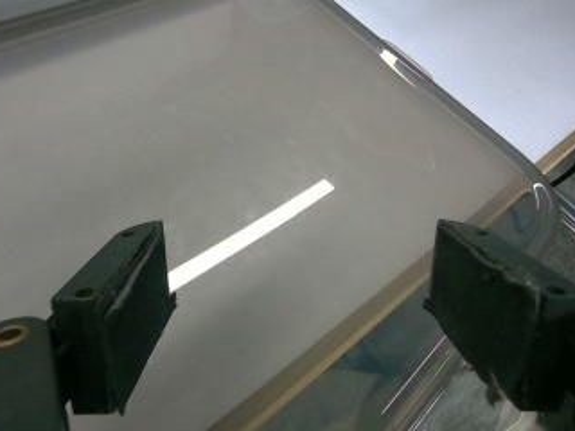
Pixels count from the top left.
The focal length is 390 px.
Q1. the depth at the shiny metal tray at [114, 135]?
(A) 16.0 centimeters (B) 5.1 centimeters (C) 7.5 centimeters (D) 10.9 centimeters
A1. A

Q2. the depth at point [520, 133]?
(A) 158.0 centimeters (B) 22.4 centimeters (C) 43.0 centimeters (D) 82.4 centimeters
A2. B

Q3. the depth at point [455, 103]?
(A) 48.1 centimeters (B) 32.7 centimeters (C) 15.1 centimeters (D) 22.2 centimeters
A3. D

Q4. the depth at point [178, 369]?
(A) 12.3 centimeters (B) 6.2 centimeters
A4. A

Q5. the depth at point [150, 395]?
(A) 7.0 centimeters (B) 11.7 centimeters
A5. B

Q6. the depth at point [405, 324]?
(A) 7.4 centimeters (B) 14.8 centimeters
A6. B

